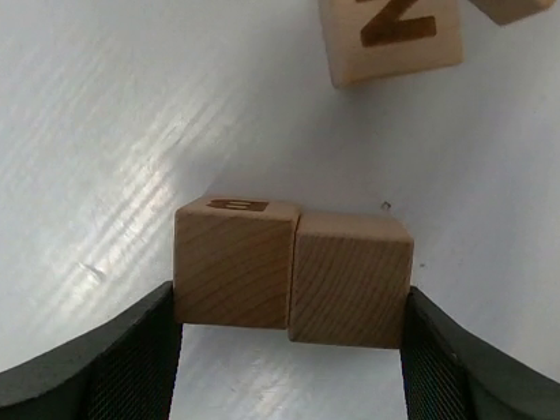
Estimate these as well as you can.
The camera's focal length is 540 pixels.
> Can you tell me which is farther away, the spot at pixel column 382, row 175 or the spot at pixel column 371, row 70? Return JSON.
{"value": "spot at pixel column 382, row 175"}
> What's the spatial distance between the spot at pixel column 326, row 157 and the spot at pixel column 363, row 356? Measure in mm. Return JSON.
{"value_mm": 66}
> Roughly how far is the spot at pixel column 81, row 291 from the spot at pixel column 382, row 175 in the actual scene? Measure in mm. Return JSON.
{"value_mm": 99}
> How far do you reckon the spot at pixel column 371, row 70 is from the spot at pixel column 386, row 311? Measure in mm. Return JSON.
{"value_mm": 59}
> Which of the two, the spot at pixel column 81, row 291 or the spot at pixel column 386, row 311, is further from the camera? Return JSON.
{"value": "spot at pixel column 81, row 291"}
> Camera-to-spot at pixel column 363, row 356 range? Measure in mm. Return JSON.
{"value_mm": 172}
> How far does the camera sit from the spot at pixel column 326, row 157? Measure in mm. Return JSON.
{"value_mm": 160}
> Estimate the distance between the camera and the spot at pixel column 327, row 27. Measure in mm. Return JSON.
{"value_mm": 140}
